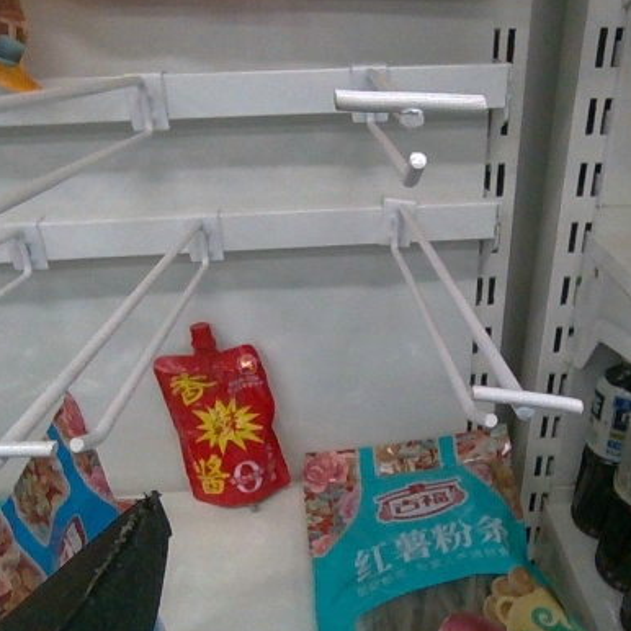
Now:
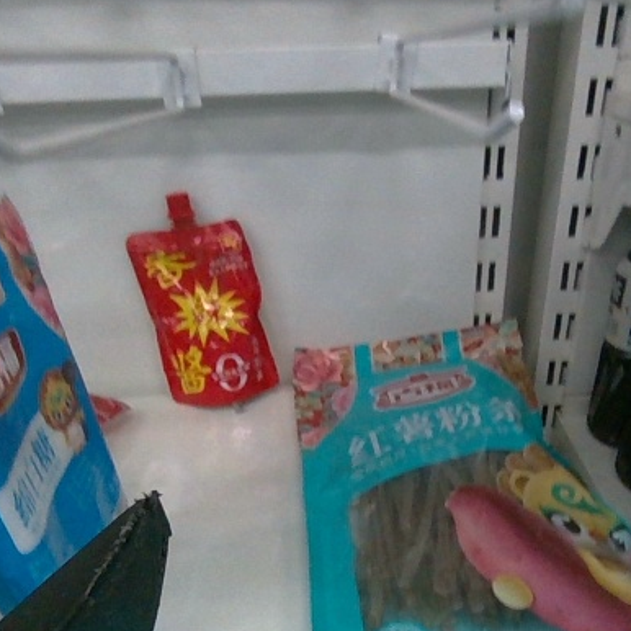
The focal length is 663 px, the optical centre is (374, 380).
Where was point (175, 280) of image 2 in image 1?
[197, 397]
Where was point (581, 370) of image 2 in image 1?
[566, 463]
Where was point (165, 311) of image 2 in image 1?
[188, 424]
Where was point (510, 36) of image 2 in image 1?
[500, 181]
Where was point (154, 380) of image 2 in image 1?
[177, 478]
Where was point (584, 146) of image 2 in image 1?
[567, 277]
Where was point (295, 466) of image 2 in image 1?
[305, 571]
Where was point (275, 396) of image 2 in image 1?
[287, 493]
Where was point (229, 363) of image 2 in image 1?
[246, 469]
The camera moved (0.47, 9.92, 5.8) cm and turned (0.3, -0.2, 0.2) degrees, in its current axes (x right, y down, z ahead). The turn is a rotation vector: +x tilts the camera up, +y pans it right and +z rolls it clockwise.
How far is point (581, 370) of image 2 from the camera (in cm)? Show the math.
Match in image 1: (566, 463)
Lens distortion: small
With the camera's turn undone = (566, 463) rotated by (-0.3, 0.2, -0.2) degrees = (569, 466)
Shift in y = 466 - 370 = 96 px
Pixels from centre = 466 - 380 = 86 px
Depth = (focal length · move down - pixels from centre · move ahead) / shift = (663 · 9.92 - 86 · 5.8) / 96 = (6576.96 - 498.8) / 96 = 6078.16 / 96 = 63.3 cm
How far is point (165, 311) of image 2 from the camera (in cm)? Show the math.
Match in image 1: (188, 424)
Lens distortion: small
With the camera's turn undone = (188, 424) rotated by (-0.3, 0.2, -0.2) degrees = (191, 428)
Shift in y = 428 - 311 = 117 px
Pixels from centre = 428 - 380 = 48 px
Depth = (focal length · move down - pixels from centre · move ahead) / shift = (663 · 9.92 - 48 · 5.8) / 117 = (6576.96 - 278.4) / 117 = 6298.56 / 117 = 53.8 cm
